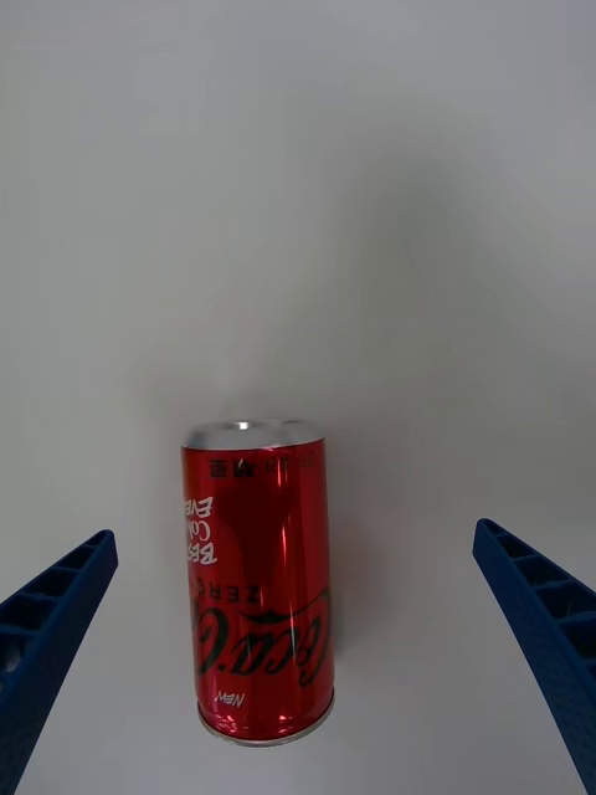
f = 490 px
Operator: From end to end, how long is the can at pixel (261,584), in mm? Use a full sentence.
Robot: The estimated length of the can at pixel (261,584) is 116 millimetres.
Operator: How far should the jaws open to grab the can at pixel (261,584), in mm? Use a full sentence.
Robot: Width-wise, the can at pixel (261,584) comes in at 50 millimetres.
